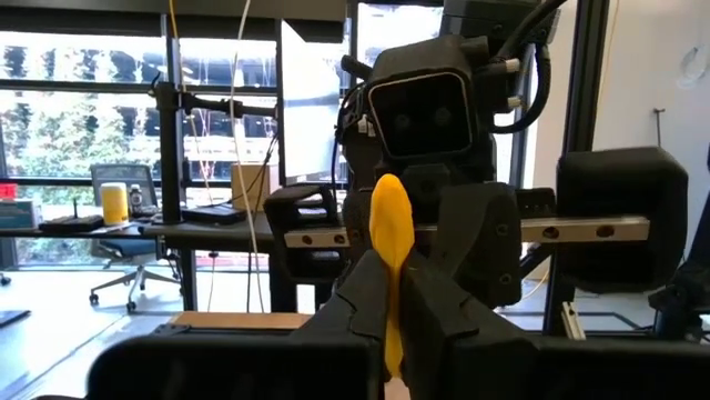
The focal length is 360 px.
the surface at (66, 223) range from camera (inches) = 67.8
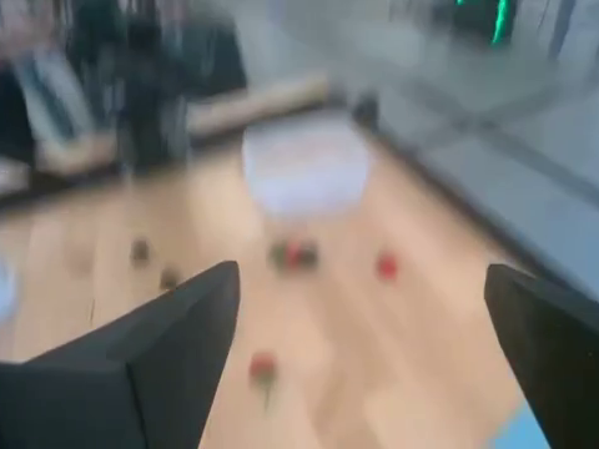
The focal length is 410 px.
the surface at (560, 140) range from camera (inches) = 82.0
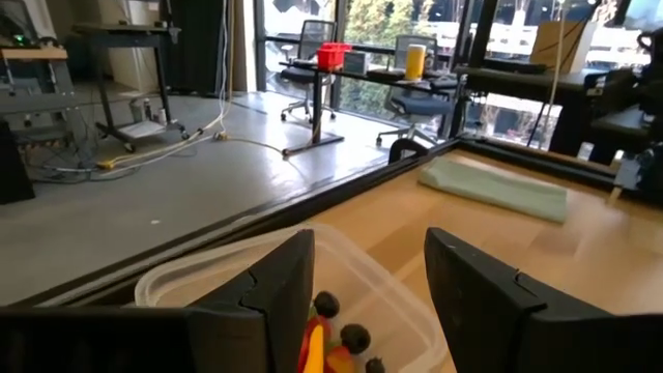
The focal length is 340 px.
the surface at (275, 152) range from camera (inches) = 118.9
